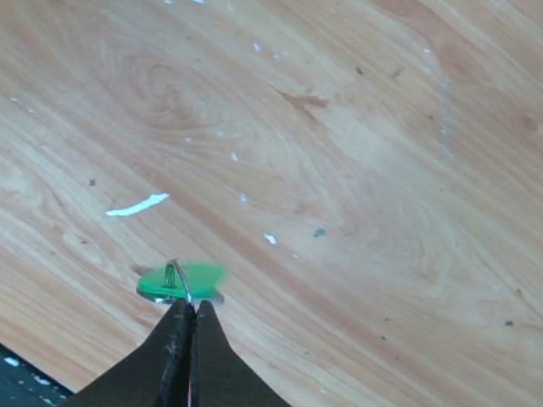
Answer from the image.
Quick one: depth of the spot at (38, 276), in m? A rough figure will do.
roughly 0.30 metres
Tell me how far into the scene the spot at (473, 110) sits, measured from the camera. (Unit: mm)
roughly 295 millimetres
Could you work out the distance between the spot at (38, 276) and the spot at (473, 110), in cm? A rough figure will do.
roughly 24 centimetres
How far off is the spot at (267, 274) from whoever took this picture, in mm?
roughly 302 millimetres
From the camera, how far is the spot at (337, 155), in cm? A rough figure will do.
roughly 30 centimetres
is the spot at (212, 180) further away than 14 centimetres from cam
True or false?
true
